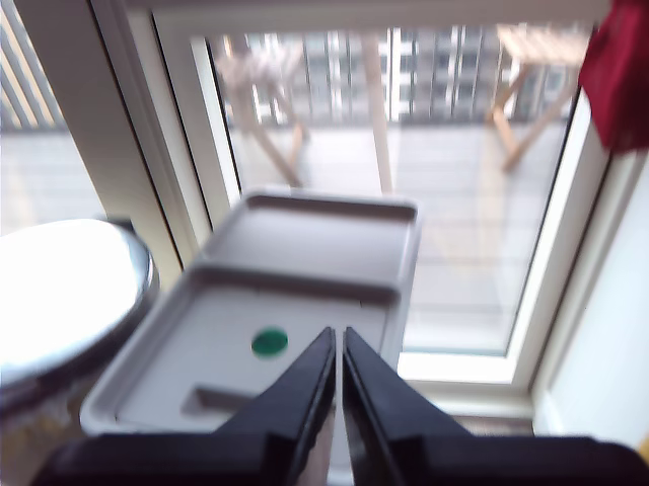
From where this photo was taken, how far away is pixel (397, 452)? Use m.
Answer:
Its depth is about 0.068 m.
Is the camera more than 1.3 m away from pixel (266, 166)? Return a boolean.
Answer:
false
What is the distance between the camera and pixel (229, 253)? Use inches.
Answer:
Maybe 21.6 in.
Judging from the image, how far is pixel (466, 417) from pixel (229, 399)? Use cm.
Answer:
It comes to 83.5 cm.
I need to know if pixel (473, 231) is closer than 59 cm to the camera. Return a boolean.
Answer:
false
